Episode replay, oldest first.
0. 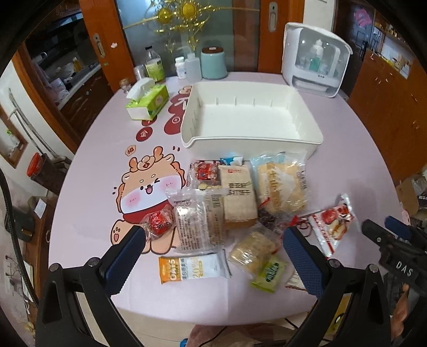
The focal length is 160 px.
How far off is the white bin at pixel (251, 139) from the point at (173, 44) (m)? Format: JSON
{"answer_m": 0.638}
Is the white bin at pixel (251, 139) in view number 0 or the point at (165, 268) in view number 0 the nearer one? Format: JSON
{"answer": "point at (165, 268) in view number 0"}
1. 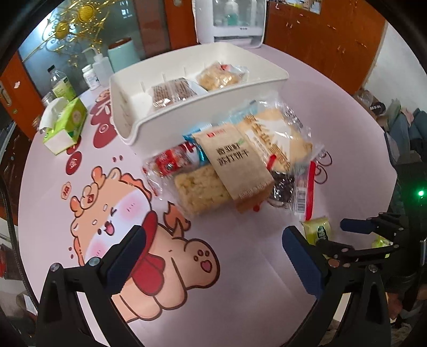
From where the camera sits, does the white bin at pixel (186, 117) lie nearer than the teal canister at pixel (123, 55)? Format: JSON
{"answer": true}
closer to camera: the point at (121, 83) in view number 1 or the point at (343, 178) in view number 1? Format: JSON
{"answer": "point at (343, 178) in view number 1"}
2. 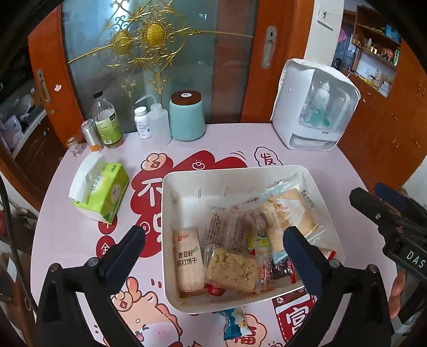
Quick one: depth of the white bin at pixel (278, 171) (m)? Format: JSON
{"answer_m": 0.340}
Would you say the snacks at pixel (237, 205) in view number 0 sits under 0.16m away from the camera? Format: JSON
{"answer": false}
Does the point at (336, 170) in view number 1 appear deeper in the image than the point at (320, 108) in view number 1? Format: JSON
{"answer": false}
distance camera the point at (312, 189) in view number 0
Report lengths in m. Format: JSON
{"answer_m": 0.332}
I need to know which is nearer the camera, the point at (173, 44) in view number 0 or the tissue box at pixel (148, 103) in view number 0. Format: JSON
{"answer": "tissue box at pixel (148, 103) in view number 0"}
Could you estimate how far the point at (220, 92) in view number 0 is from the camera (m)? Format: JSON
{"answer_m": 0.453}
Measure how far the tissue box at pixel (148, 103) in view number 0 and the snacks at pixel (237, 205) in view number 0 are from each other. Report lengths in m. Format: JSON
{"answer_m": 0.400}
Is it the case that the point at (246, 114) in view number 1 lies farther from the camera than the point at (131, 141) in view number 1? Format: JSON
{"answer": true}
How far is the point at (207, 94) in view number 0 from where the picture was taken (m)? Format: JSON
{"answer_m": 0.463}
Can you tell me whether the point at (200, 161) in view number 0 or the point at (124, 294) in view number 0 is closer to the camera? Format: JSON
{"answer": "point at (124, 294) in view number 0"}
